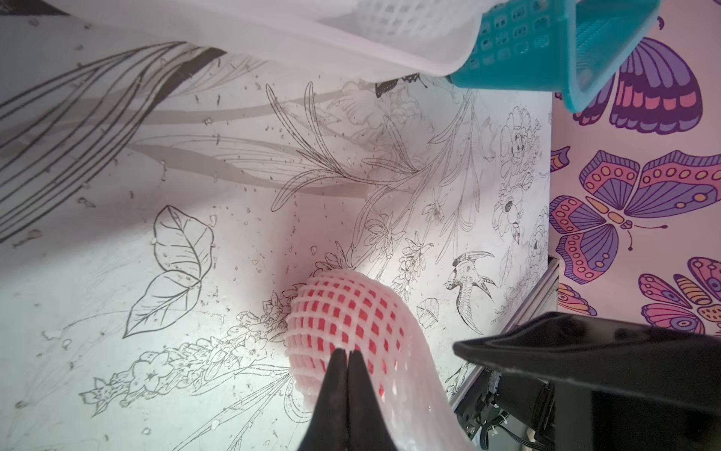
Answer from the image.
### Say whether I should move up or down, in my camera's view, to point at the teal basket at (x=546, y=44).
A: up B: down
A

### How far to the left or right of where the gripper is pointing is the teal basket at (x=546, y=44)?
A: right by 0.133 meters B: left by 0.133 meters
A

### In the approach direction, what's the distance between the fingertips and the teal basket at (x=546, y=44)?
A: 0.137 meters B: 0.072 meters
A

